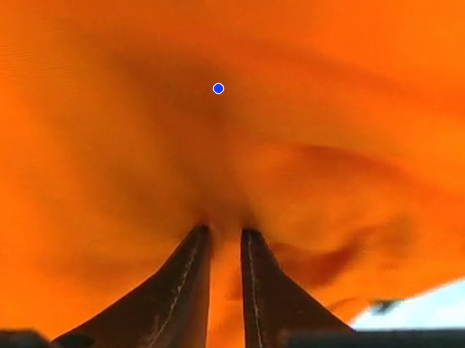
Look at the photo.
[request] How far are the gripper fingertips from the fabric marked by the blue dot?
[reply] 1.9 inches
